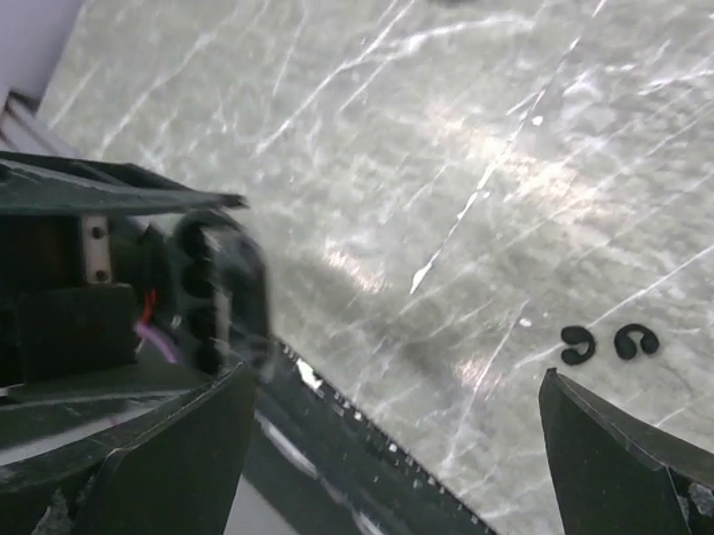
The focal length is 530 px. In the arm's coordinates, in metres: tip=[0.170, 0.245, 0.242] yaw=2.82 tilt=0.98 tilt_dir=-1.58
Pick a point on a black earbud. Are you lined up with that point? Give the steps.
Black earbud: pixel (574, 335)
Going straight down, the gripper lands at: (549, 356)
Offset right in the picture ~ 0.017 m
Offset up in the picture ~ 0.014 m
Picture right, in the arm's axes = (cos(yaw), sin(yaw)) = (cos(2.82), sin(2.82)) = (-0.949, 0.316)
Picture up, in the arm's axes = (-sin(yaw), cos(yaw)) = (-0.316, -0.949)
Move = offset right * picture right + offset up * picture up = 0.017 * (-0.949, 0.316) + 0.014 * (-0.316, -0.949) = (-0.021, -0.008) m
Target = tip + move = (0.170, 0.245) + (-0.021, -0.008) = (0.149, 0.237) m
Distance to move = sqrt((-0.021)**2 + (-0.008)**2) = 0.022 m
Lined up (within 0.02 m)? 0.022 >= 0.02, so no
